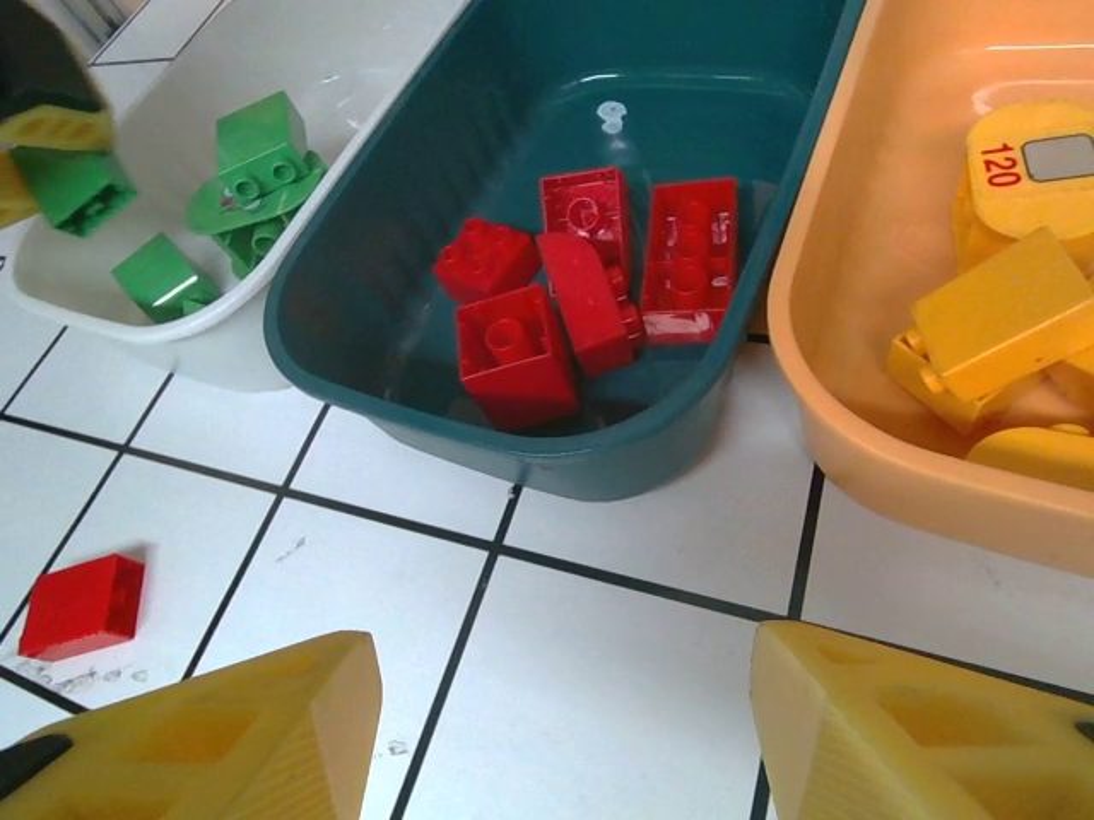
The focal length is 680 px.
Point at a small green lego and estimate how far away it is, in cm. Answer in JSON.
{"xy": [168, 289], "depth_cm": 32.5}
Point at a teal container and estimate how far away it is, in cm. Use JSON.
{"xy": [723, 84], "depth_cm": 31.4}
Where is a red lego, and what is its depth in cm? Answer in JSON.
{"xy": [86, 605], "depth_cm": 25.6}
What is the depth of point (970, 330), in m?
0.180
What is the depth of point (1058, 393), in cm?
20.3
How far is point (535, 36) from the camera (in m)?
0.319
